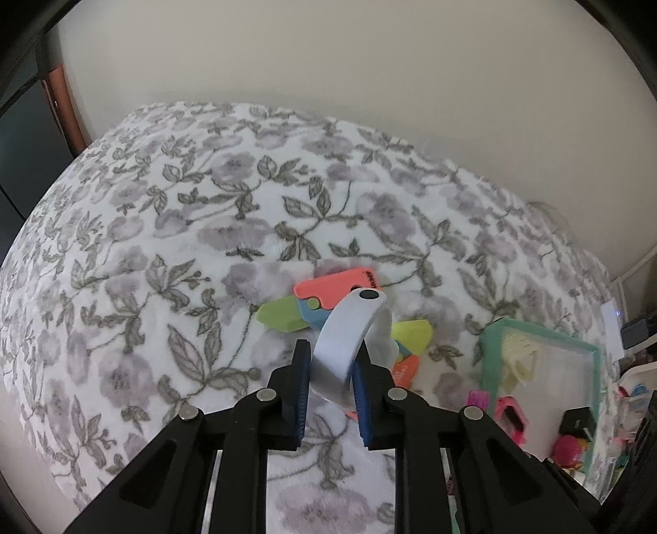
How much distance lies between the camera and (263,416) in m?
0.069

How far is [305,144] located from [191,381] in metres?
0.332

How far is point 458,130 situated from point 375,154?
16.2 cm

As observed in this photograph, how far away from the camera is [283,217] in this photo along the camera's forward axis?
26.2 cm

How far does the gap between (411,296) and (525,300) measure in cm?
16.6

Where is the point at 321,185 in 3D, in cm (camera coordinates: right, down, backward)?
(-0.7, -11.6, -28.8)

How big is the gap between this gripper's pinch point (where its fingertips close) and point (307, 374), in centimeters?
3.5

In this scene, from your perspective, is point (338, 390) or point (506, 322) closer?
point (338, 390)

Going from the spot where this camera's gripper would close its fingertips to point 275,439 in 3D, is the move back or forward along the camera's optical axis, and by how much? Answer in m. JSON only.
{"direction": "back", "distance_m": 0.067}

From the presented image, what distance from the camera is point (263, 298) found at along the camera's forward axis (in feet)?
0.715

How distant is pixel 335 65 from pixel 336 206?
282 mm

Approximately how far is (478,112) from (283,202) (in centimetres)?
34.4

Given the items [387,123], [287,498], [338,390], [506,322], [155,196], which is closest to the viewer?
[338,390]

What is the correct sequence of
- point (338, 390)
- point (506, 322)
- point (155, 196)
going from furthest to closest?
1. point (155, 196)
2. point (506, 322)
3. point (338, 390)

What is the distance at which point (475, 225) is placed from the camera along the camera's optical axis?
0.286 m

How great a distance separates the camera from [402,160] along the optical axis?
1.085ft

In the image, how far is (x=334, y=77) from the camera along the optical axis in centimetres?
32.7

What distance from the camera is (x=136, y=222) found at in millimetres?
246

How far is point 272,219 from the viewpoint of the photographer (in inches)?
10.20

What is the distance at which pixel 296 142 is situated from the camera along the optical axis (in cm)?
33.0

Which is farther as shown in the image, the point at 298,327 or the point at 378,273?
the point at 378,273

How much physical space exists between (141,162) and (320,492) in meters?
0.505

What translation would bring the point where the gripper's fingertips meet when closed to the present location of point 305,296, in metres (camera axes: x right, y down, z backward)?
(-0.018, -0.023, -0.074)

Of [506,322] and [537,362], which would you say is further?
[506,322]

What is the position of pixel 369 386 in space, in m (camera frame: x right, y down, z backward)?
(0.015, 0.037, -0.083)

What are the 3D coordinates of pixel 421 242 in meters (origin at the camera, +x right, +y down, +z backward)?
(0.104, -0.044, -0.262)

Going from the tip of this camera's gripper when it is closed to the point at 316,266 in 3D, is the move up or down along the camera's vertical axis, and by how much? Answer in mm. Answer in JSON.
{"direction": "up", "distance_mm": 49}
